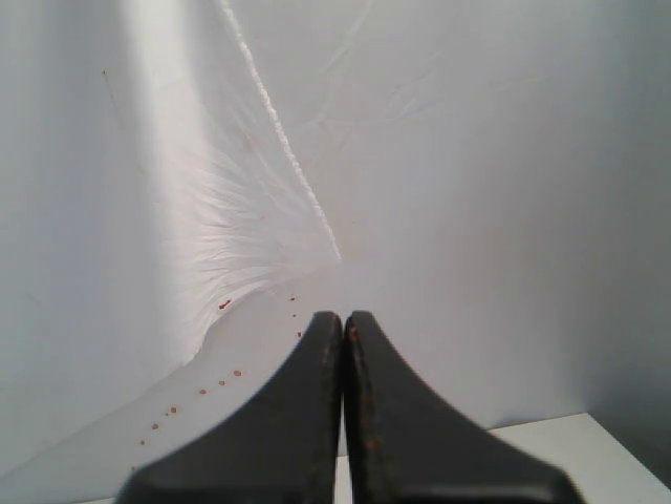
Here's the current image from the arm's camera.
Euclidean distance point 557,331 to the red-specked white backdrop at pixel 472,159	23.0cm
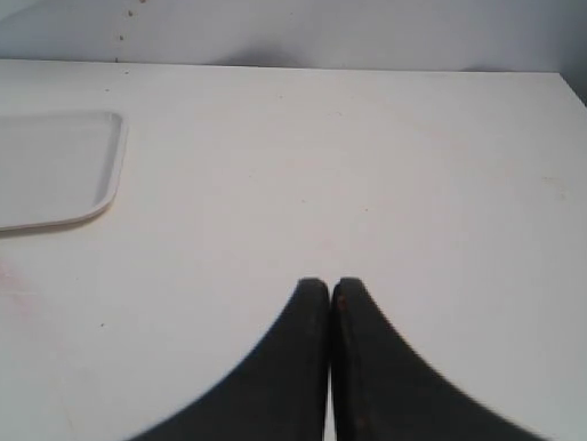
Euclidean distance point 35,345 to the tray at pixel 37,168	21.5cm
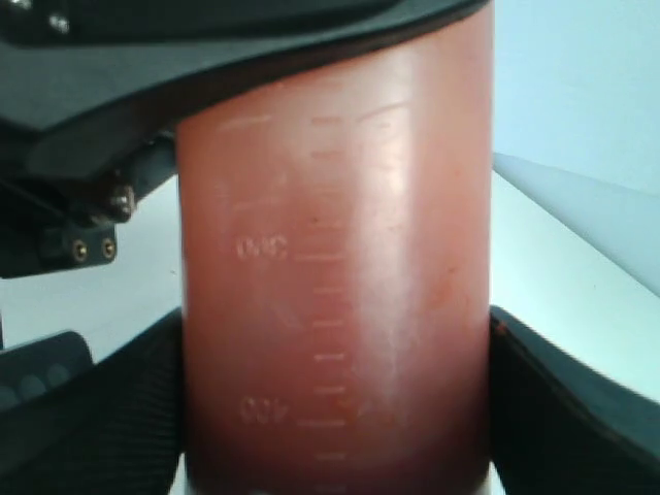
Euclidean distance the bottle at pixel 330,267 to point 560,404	4.2cm
